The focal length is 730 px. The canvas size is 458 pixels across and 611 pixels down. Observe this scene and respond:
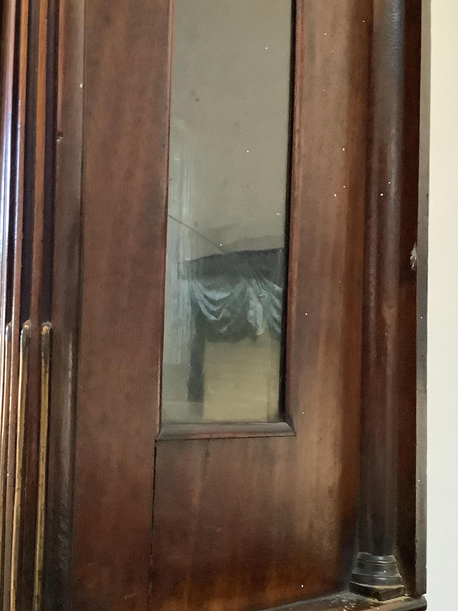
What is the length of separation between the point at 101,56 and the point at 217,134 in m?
0.12

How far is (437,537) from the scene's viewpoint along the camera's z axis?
91 cm

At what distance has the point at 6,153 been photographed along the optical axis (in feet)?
1.54

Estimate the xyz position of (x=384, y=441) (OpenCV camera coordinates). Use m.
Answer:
(0.14, 0.13, 0.66)

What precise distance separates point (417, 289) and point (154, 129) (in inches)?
12.1

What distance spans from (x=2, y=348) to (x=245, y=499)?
0.23 metres

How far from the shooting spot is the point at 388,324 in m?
0.68

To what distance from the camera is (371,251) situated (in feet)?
2.26

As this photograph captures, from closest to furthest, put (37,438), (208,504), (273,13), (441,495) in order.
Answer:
(37,438) → (208,504) → (273,13) → (441,495)

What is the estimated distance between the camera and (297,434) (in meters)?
0.61

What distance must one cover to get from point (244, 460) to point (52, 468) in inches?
6.7

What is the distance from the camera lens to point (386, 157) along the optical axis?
2.28 ft

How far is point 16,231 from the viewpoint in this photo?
45 cm

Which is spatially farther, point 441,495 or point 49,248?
point 441,495

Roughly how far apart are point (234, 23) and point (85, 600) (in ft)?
1.48

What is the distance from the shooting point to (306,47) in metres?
0.65

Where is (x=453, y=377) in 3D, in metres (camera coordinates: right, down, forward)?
(0.30, 0.10, 0.95)

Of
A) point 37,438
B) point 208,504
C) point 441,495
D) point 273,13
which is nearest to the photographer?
point 37,438

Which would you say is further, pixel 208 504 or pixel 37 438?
pixel 208 504

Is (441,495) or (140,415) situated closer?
(140,415)

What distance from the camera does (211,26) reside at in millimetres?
588

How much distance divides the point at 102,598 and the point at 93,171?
280 millimetres

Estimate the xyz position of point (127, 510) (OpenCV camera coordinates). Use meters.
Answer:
(-0.07, 0.14, 0.49)
